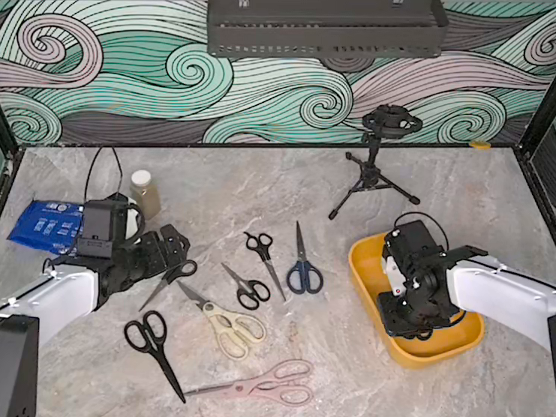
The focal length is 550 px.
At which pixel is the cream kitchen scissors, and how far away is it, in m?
(232, 331), 0.938 m
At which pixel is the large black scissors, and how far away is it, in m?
(148, 335), 0.941 m
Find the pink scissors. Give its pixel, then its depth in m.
(278, 383), 0.885 m
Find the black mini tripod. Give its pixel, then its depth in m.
(388, 121), 0.887 m
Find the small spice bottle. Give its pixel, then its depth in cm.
(146, 194), 104.8 cm
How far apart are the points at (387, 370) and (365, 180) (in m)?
0.376
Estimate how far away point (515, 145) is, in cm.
127.5
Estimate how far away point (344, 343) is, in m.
0.935
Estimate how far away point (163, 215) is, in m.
1.116
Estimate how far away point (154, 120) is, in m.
1.238
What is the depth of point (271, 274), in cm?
102.2
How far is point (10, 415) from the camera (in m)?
0.457
